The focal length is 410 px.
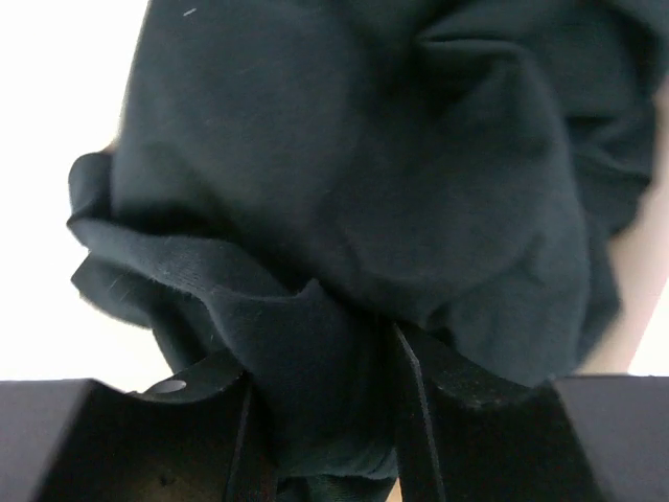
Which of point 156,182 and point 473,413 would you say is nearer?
point 473,413

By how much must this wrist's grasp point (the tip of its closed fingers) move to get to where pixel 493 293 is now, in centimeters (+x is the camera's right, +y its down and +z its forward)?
(5.9, -0.6, 0.1)

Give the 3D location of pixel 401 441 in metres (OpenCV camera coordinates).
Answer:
(0.016, 0.046, 0.100)

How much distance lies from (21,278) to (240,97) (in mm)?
283

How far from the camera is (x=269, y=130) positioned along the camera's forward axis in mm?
122

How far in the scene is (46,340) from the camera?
309 millimetres

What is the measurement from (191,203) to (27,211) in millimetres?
241

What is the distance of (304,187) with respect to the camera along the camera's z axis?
0.12m

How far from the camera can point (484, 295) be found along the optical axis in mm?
148

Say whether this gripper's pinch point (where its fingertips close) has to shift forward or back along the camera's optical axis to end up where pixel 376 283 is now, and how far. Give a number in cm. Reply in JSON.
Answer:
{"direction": "back", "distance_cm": 3.0}

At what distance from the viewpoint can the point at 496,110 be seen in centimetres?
15.3

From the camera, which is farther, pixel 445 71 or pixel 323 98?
pixel 445 71

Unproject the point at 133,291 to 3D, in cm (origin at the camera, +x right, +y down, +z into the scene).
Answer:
(-6.9, 1.2, 13.7)

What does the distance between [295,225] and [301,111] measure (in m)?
0.04

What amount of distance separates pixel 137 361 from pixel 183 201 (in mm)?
211

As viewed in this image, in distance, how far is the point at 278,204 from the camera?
12.0cm

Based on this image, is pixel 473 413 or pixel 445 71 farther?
pixel 445 71

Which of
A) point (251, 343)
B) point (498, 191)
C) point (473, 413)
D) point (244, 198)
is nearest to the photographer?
point (473, 413)

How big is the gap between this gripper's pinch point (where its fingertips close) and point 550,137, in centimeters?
10.1

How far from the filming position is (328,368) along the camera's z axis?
10.8 cm

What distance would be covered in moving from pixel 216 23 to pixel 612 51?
0.468 feet

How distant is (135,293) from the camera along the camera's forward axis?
0.450 feet

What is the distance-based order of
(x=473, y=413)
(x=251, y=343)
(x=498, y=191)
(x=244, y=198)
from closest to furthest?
(x=473, y=413) → (x=251, y=343) → (x=244, y=198) → (x=498, y=191)

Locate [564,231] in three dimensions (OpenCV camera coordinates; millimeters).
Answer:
(85, -9, 153)

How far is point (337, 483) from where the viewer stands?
0.14 m

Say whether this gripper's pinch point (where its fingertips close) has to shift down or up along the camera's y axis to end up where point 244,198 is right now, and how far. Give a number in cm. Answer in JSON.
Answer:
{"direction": "up", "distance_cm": 3.6}

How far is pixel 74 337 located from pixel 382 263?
282mm
